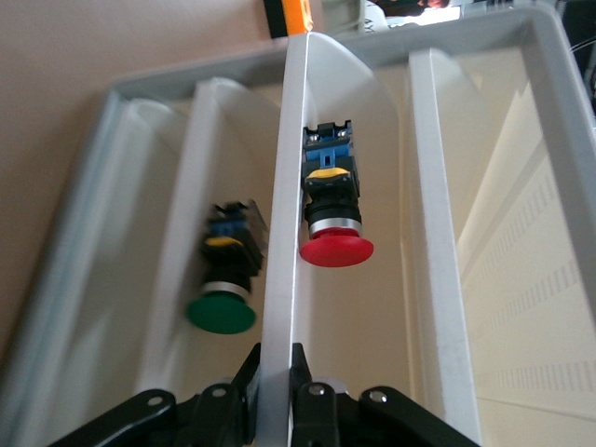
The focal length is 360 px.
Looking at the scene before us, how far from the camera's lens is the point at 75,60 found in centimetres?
23.2

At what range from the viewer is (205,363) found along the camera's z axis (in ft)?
0.65

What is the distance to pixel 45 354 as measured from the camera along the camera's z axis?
187 mm

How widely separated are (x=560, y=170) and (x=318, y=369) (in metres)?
0.20

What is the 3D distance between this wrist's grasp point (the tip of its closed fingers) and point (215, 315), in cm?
4.5

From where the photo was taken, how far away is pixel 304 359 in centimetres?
14.3

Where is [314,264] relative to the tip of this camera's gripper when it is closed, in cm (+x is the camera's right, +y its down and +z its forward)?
(1.7, -4.4, 1.3)

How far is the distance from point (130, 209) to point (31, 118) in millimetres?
72

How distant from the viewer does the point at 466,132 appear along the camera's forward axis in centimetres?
24.6

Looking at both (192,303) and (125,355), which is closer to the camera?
(192,303)

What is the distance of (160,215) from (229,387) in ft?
0.55

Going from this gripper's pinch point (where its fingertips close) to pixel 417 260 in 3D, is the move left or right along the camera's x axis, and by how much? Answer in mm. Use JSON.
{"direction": "right", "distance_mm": 67}

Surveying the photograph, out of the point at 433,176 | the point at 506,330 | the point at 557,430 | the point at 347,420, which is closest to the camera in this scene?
the point at 347,420

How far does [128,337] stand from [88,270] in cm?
4.7

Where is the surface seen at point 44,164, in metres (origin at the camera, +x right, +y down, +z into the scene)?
(-0.150, -0.037, 0.209)

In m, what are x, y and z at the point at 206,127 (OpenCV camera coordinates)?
(-0.056, -0.060, 0.215)

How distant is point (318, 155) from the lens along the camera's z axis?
18.3 centimetres

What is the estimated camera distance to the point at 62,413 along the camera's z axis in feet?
0.61

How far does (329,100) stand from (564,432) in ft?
0.75

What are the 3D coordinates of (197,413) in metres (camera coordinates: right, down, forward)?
(-0.029, 0.052, 0.100)

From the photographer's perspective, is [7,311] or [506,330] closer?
[7,311]

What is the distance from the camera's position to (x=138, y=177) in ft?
0.79

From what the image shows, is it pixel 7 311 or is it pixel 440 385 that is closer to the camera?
pixel 440 385

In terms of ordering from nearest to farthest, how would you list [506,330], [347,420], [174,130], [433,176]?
1. [347,420]
2. [433,176]
3. [174,130]
4. [506,330]

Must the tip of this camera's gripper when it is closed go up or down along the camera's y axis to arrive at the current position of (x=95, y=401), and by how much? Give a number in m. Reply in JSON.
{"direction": "down", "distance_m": 0.033}

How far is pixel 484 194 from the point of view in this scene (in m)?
0.30

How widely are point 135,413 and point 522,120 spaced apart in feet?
0.81
